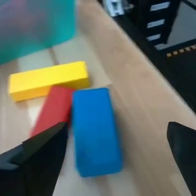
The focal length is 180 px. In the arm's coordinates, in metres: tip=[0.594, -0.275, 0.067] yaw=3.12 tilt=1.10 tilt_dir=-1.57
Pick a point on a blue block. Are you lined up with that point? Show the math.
Blue block: pixel (96, 130)
Going straight down, the gripper lands at: (118, 139)
Error right in the picture ≈ -0.015 m
Error up in the picture ≈ 0.007 m
Picture right, in the arm's axes = (cos(yaw), sin(yaw)) = (cos(3.12), sin(3.12)) = (-1.000, 0.022)
Picture up, in the arm's axes = (-sin(yaw), cos(yaw)) = (-0.022, -1.000)
Move = error right × picture right + error up × picture up = -0.015 × (-1.000, 0.022) + 0.007 × (-0.022, -1.000) = (0.015, -0.007) m
New position = tip + move = (0.594, -0.275) + (0.015, -0.007) = (0.609, -0.282) m
Distance to move = √(0.015² + (-0.007)²) = 0.017 m
Lined up (within 0.02 m)? 0.017 < 0.02, so yes
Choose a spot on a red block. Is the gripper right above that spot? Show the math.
Red block: pixel (51, 111)
Going straight down, the gripper lands at: (118, 139)
Error right in the picture ≈ -0.055 m
Error up in the picture ≈ 0.034 m
Picture right, in the arm's axes = (cos(yaw), sin(yaw)) = (cos(3.12), sin(3.12)) = (-1.000, 0.022)
Picture up, in the arm's axes = (-sin(yaw), cos(yaw)) = (-0.022, -1.000)
Move = error right × picture right + error up × picture up = -0.055 × (-1.000, 0.022) + 0.034 × (-0.022, -1.000) = (0.054, -0.035) m
New position = tip + move = (0.594, -0.275) + (0.054, -0.035) = (0.648, -0.310) m
Distance to move = √(0.054² + (-0.035)²) = 0.064 m
Lined up (within 0.02 m)? 0.064 ≥ 0.02, so no
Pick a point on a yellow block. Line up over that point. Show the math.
Yellow block: pixel (49, 80)
Going straight down, the gripper lands at: (118, 139)
Error right in the picture ≈ -0.062 m
Error up in the picture ≈ 0.068 m
Picture right, in the arm's axes = (cos(yaw), sin(yaw)) = (cos(3.12), sin(3.12)) = (-1.000, 0.022)
Picture up, in the arm's axes = (-sin(yaw), cos(yaw)) = (-0.022, -1.000)
Move = error right × picture right + error up × picture up = -0.062 × (-1.000, 0.022) + 0.068 × (-0.022, -1.000) = (0.061, -0.069) m
New position = tip + move = (0.594, -0.275) + (0.061, -0.069) = (0.655, -0.344) m
Distance to move = √(0.061² + (-0.069)²) = 0.092 m
Lined up already (within 0.02 m)? 0.092 ≥ 0.02, so no
